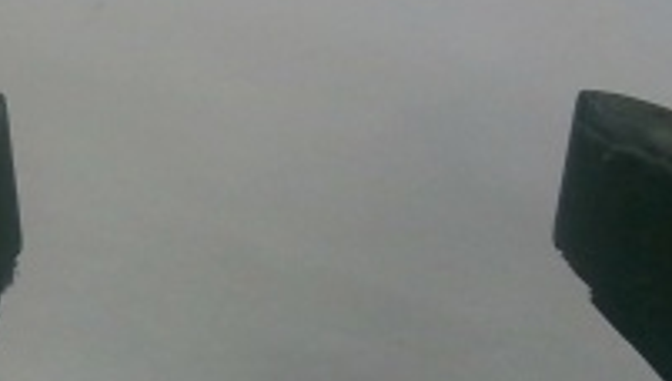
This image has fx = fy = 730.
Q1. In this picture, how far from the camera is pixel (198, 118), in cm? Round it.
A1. Roughly 18 cm

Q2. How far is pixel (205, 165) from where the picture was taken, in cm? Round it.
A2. Roughly 18 cm

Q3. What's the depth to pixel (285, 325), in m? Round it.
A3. Roughly 0.16 m

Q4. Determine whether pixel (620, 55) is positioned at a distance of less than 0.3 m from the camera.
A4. Yep

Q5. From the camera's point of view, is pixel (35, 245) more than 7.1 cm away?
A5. Yep

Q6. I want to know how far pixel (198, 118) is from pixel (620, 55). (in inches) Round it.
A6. Roughly 4 in

